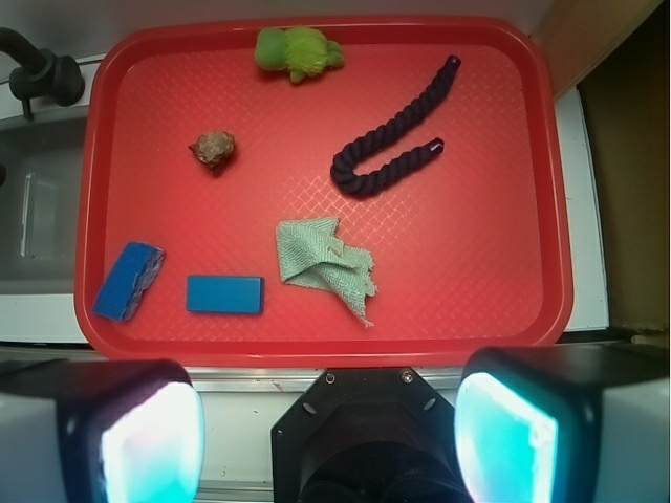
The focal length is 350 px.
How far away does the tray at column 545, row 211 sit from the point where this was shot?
Around 0.308m.

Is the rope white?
Dark

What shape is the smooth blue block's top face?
Rectangle

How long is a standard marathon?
A standard marathon is about 42.2 kilometres long.

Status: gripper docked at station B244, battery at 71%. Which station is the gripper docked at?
Station B244

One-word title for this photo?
Assortment

